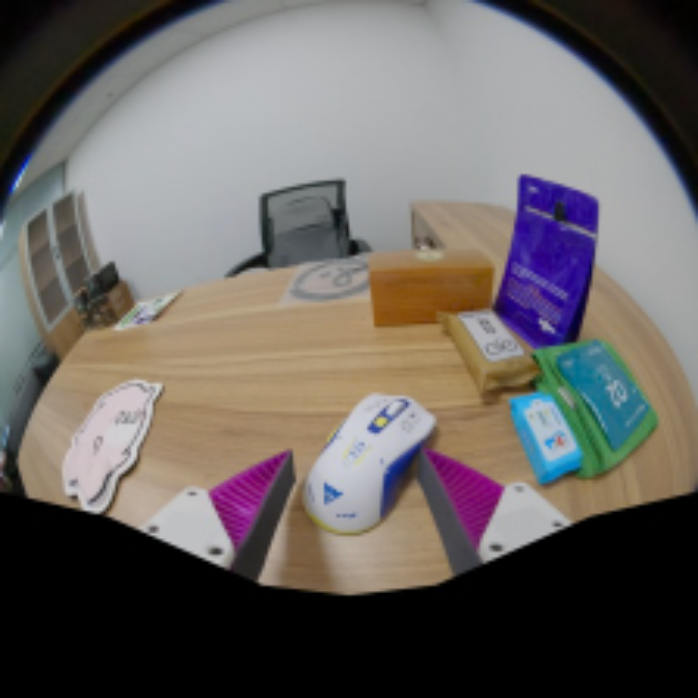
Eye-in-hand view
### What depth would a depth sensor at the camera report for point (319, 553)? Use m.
0.19 metres

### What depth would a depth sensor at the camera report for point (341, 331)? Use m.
0.46 metres

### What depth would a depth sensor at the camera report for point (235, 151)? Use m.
1.35 metres

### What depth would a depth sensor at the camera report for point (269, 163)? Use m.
1.42 metres

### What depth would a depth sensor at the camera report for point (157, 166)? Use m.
1.34 metres

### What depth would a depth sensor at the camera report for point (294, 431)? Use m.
0.31 metres

